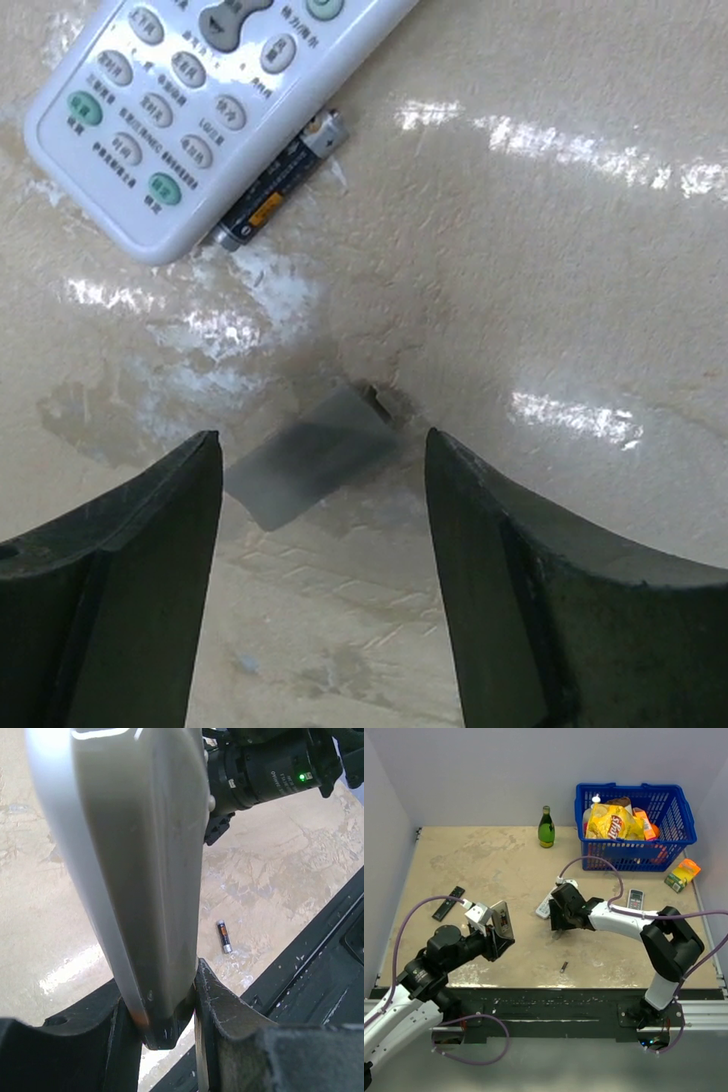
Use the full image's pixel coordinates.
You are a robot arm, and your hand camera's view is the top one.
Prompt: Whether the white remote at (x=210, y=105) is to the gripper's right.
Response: no

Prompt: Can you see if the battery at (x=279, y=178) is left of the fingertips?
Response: yes

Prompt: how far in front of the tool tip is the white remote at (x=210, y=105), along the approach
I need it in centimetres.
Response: 4.7 centimetres

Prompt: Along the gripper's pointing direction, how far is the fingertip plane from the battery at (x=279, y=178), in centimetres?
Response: 4.7 centimetres

